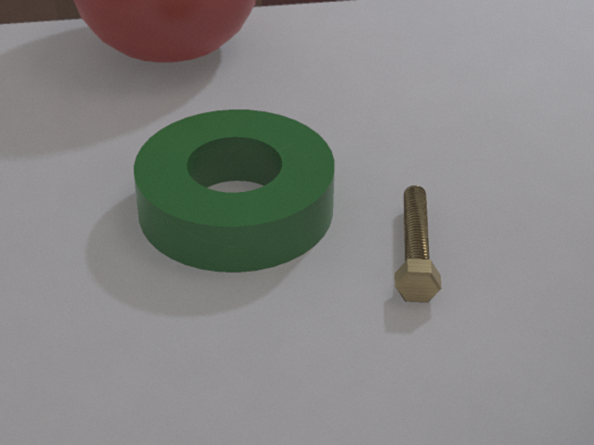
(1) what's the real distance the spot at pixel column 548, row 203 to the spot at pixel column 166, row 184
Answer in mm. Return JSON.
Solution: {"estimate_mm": 133}
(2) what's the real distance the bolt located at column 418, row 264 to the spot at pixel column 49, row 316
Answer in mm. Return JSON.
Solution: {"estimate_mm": 114}
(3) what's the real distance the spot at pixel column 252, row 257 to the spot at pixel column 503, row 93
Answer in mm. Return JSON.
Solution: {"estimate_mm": 146}
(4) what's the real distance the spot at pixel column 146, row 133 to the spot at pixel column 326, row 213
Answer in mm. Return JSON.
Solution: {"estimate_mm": 90}
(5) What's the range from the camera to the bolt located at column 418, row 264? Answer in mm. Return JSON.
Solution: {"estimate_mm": 329}
